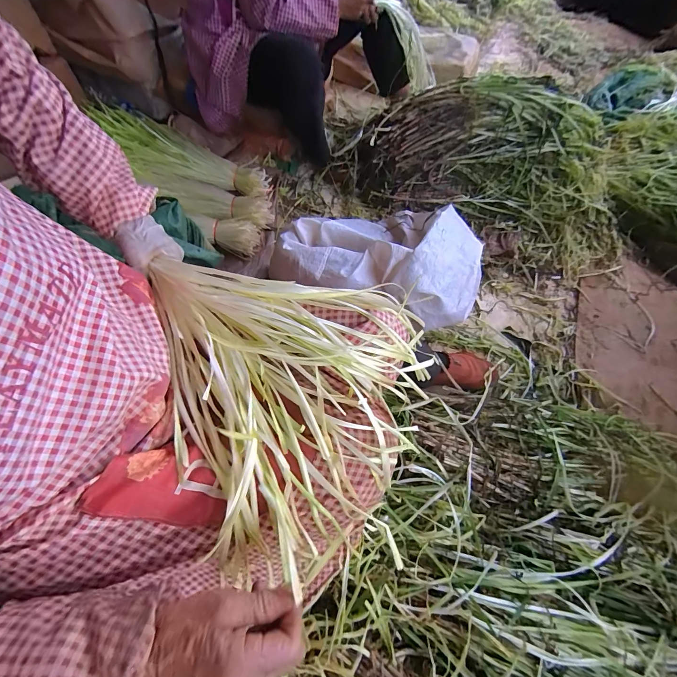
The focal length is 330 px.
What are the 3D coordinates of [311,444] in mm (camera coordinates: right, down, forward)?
(-29, 109, 336)

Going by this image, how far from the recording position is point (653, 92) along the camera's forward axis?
128.0cm

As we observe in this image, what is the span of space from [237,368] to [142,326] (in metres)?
0.12

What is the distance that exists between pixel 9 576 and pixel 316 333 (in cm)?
34.4

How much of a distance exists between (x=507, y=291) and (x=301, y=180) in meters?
0.72

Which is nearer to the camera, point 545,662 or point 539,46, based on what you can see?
point 545,662

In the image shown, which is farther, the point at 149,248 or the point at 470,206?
the point at 470,206

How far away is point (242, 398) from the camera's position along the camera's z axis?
0.34 meters

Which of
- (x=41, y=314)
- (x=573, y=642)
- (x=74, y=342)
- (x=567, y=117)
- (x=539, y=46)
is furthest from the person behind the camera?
(x=539, y=46)

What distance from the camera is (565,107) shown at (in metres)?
0.90

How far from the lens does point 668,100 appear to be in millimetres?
1258

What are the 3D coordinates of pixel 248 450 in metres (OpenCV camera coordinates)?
(-0.088, 0.109, 0.318)

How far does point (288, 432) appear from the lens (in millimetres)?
339

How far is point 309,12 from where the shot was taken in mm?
784

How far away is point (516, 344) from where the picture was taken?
2.699 ft

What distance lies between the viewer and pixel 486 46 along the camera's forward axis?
1.65 meters

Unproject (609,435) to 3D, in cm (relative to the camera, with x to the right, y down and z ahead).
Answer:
(55.4, 20.0, 68.4)

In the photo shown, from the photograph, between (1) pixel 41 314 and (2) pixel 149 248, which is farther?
(2) pixel 149 248

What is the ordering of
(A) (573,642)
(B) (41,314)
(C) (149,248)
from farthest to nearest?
(A) (573,642)
(C) (149,248)
(B) (41,314)

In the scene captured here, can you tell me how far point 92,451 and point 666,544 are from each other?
88.9 cm

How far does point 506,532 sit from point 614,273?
2.937ft

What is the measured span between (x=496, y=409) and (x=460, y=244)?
34.6cm

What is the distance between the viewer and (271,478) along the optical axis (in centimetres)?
31.7
